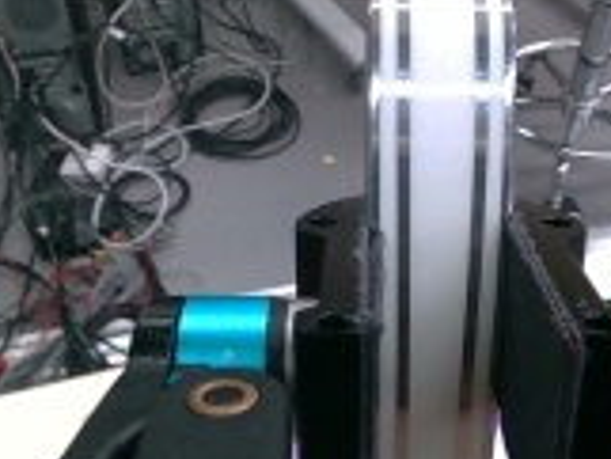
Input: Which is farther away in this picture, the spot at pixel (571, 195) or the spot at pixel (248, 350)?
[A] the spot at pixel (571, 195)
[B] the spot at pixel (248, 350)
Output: A
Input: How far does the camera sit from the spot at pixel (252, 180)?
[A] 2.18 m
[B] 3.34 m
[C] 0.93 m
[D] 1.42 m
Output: D
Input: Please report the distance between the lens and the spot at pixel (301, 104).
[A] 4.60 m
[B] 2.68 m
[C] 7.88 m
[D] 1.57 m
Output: D
